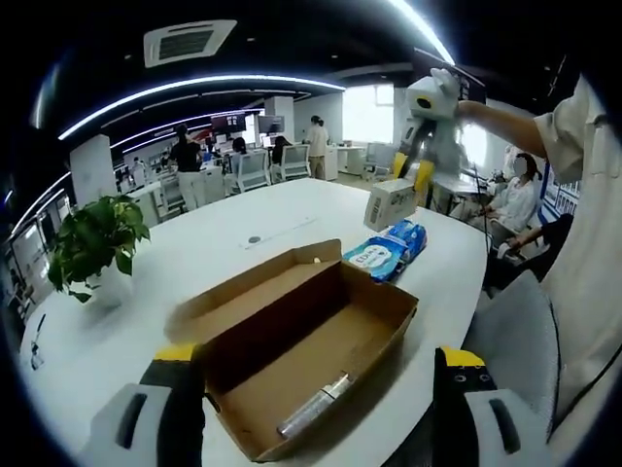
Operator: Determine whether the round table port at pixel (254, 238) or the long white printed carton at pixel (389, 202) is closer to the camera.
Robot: the long white printed carton
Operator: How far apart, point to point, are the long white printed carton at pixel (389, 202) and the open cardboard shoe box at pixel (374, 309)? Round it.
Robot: 0.19 m
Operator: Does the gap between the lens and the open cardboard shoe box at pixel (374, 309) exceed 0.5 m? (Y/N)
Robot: N
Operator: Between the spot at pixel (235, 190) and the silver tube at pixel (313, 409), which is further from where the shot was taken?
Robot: the spot at pixel (235, 190)
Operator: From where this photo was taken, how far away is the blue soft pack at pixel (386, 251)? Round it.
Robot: 0.46 m
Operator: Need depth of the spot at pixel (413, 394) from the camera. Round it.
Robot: 0.22 m
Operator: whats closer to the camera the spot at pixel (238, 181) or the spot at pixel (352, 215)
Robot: the spot at pixel (352, 215)
